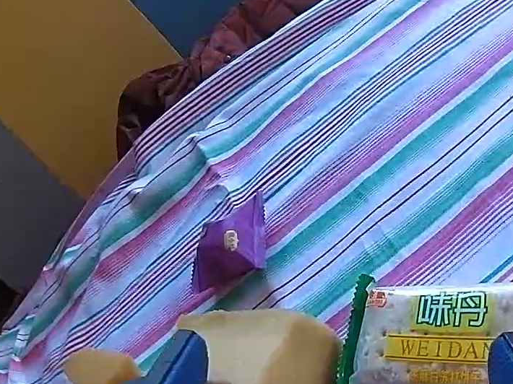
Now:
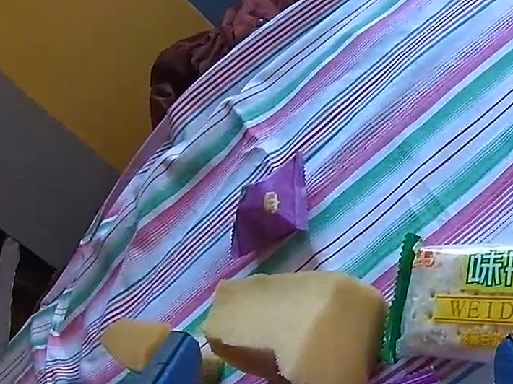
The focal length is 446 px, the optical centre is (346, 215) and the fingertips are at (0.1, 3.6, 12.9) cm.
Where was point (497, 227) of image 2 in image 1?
[448, 270]
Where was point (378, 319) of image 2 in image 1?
[332, 356]
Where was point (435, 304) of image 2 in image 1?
[386, 343]
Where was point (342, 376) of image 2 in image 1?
out of view
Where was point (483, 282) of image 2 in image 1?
[433, 322]
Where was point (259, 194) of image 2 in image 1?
[220, 232]
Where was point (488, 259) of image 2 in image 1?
[437, 300]
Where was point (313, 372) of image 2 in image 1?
out of view
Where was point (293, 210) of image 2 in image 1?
[251, 249]
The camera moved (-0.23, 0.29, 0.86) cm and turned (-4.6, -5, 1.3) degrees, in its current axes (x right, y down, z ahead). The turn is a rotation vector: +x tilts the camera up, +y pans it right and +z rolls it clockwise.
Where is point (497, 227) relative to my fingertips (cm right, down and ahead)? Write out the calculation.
Same point in image 1: (448, 270)
Lens distortion: small
Without the rotation = (448, 270) rotated by (4.6, 5, -1.3) degrees = (490, 232)
Parallax in x = 490 - 497 = -7 px, too small to triangulate
Depth: about 20.6 cm
Right of the camera: about 7.3 cm
Down from the camera: about 0.6 cm
Offset = (right, down, depth) - fingertips = (7.3, 0.6, 20.6) - (0.1, 3.6, 12.9) = (7.2, -3.0, 7.7) cm
Between the fingers? no
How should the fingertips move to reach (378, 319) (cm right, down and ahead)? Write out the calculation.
Same point in image 1: (332, 356)
Lens distortion: small
Without the rotation = (332, 356) rotated by (4.6, 5, -1.3) degrees = (374, 317)
Parallax in x = 374 - 378 = -4 px, too small to triangulate
Depth: about 20.6 cm
Right of the camera = (x - centre x) * depth / focal length = (378 - 346) * 20.6 / 446 = 1.5 cm
Down from the camera = (y - centre y) * depth / focal length = (319 - 215) * 20.6 / 446 = 4.8 cm
Offset = (right, down, depth) - fingertips = (1.5, 4.8, 20.6) - (0.1, 3.6, 12.9) = (1.4, 1.2, 7.7) cm
Between the fingers? no
